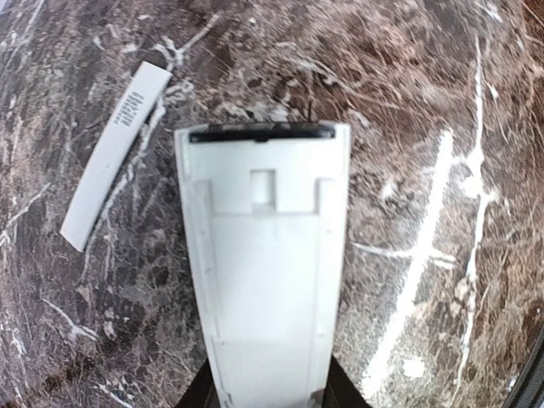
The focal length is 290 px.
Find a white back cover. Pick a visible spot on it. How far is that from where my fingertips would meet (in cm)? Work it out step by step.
Where the fingertips would meet: at (271, 359), depth ≈ 9.2 cm
White back cover: at (263, 204), depth ≈ 4.7 cm
Forward = object depth − fingertip depth = 4.7 − 9.2 = -4.5 cm
Right of the fingertips ≈ -0.3 cm
Down from the fingertips ≈ -5.4 cm
Distance = √(forward² + right² + down²) = √((-4.5)² + (-0.3)² + (-5.4)²) = 7.0 cm
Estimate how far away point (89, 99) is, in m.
0.198
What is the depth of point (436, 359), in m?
0.157
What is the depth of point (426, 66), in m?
0.161
